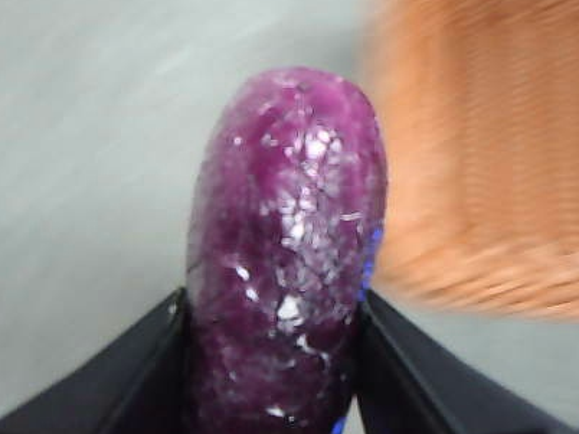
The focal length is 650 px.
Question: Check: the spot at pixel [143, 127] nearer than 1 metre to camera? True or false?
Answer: True.

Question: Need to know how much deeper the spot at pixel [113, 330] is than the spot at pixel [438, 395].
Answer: Around 0.408 metres.

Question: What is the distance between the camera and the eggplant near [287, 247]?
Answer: Around 0.101 metres.

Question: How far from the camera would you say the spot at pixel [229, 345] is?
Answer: Around 0.107 metres.

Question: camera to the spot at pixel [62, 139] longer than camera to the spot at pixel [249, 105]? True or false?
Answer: True.

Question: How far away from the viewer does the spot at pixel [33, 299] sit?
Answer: Around 0.525 metres.

